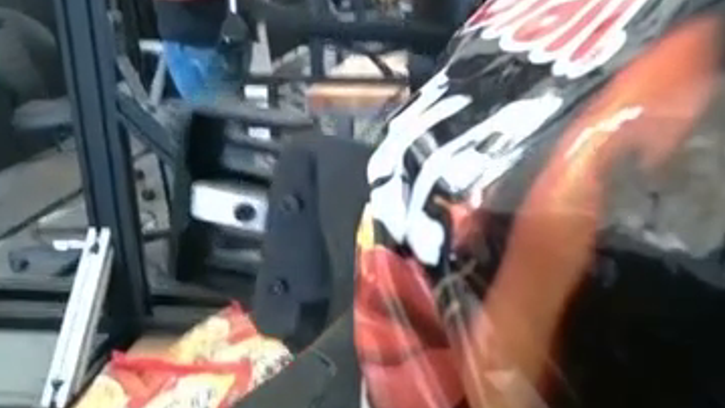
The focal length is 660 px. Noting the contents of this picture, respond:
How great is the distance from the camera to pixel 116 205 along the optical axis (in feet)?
1.961

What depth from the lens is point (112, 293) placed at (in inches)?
24.36

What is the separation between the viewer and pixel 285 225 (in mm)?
182

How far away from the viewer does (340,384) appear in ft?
0.220

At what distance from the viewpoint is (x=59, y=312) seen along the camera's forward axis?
64.3 cm

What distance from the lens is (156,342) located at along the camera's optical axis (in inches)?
24.64

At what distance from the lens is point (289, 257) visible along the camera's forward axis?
18.3 centimetres

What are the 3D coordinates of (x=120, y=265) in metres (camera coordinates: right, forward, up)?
(-0.215, 0.614, -0.055)

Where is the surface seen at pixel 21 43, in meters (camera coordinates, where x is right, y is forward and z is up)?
(-1.235, 2.512, 0.587)

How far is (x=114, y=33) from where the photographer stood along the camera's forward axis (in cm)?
55.3

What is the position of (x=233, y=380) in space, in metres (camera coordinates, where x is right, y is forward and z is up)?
(-0.092, 0.488, -0.128)

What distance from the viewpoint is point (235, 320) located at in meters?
0.584

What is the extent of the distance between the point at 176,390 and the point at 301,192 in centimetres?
34.9
